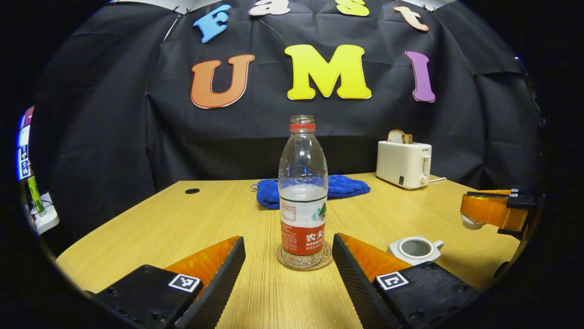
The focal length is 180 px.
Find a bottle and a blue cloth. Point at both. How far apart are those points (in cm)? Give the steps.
Bottle: pixel (303, 179), depth ≈ 19.7 cm
Blue cloth: pixel (345, 187), depth ≈ 50.1 cm
Offset in the image plane ≈ 15.8 cm
Depth offset = 50.1 − 19.7 = 30.4 cm
Distance = √(offset in the image plane² + depth offset²) = √(15.8² + 30.4²) = 34.3 cm
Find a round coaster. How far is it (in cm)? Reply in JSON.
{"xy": [325, 261], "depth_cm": 21.9}
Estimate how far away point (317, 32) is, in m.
0.61
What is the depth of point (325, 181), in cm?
21.0
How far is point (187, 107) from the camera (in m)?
0.62
